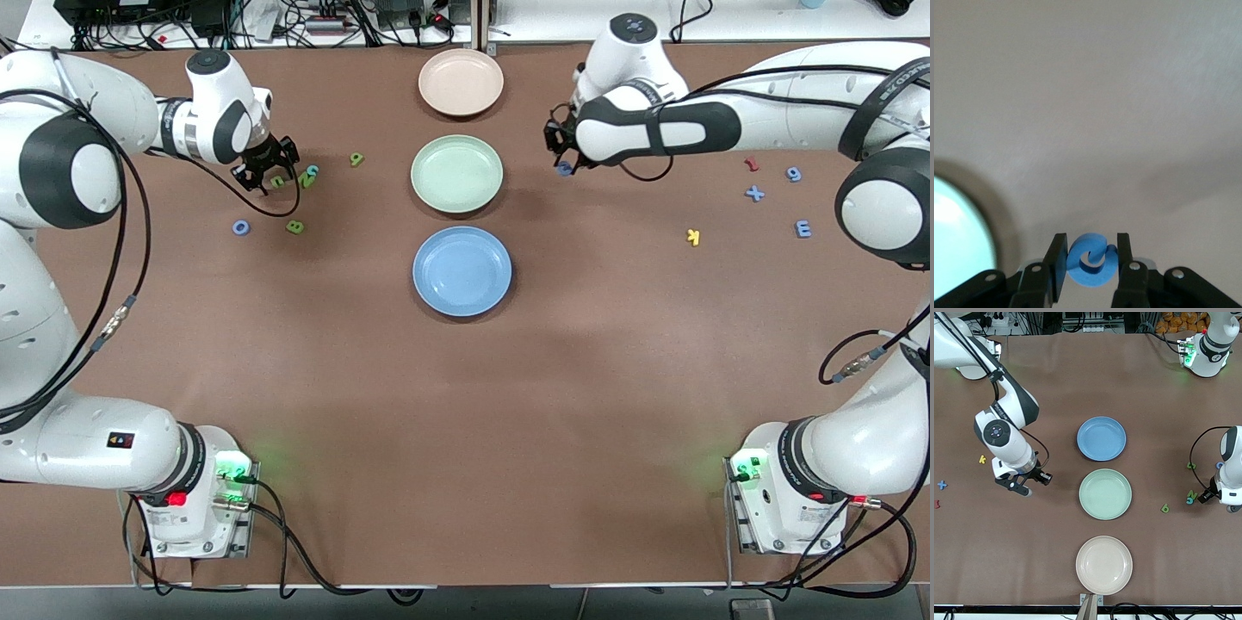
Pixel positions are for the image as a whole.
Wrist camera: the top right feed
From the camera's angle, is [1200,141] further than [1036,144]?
No

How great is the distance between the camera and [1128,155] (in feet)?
0.791

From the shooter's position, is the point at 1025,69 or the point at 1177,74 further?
the point at 1025,69

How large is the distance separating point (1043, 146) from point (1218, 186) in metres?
0.177

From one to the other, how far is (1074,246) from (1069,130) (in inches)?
5.14

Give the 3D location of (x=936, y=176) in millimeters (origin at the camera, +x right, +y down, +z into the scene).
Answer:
(-168, 25, 288)

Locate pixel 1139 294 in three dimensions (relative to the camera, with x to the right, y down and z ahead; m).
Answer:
(0.019, 0.051, 0.089)

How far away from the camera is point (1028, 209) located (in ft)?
0.889

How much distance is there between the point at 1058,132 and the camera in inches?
9.98

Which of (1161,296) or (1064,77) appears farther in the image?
(1064,77)

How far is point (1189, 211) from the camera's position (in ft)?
0.768

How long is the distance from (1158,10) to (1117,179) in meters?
0.162

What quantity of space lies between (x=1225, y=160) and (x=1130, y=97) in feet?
0.348

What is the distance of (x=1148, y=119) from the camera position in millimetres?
233

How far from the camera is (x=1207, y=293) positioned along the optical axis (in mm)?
92

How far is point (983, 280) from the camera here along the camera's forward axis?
0.357ft

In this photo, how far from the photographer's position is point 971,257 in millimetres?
284
